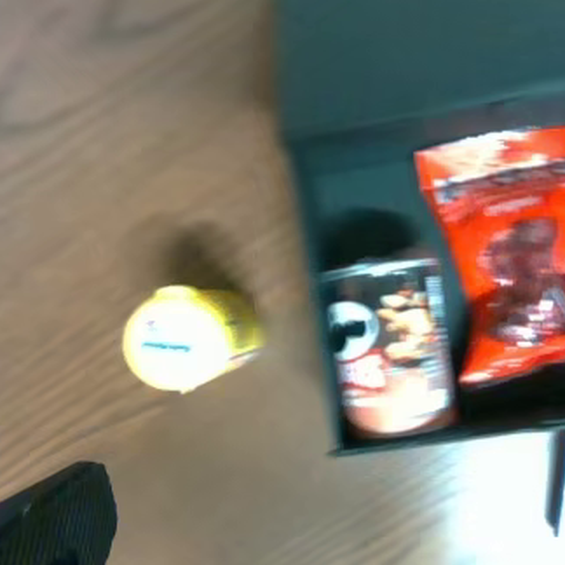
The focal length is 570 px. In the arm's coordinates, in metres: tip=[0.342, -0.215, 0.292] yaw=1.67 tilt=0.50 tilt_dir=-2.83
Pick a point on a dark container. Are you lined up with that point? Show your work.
Dark container: pixel (428, 63)
Going straight down, the gripper lands at: (412, 363)
Offset right in the image: about 0.009 m
Offset up in the image: about 0.168 m
Image right, in the arm's axes = (cos(yaw), sin(yaw)) = (cos(1.67), sin(1.67)) = (-0.099, 0.995)
Image up, in the arm's axes = (-sin(yaw), cos(yaw)) = (-0.995, -0.099)
Move = offset right * image right + offset up * image up = 0.009 * (-0.099, 0.995) + 0.168 * (-0.995, -0.099) = (-0.168, -0.008) m
Target = tip + move = (0.342, -0.215) + (-0.168, -0.008) = (0.174, -0.223) m
Length of the move = sqrt((-0.168)^2 + (-0.008)^2) = 0.168 m
Lined up (within 0.02 m)? 0.168 >= 0.02, so no
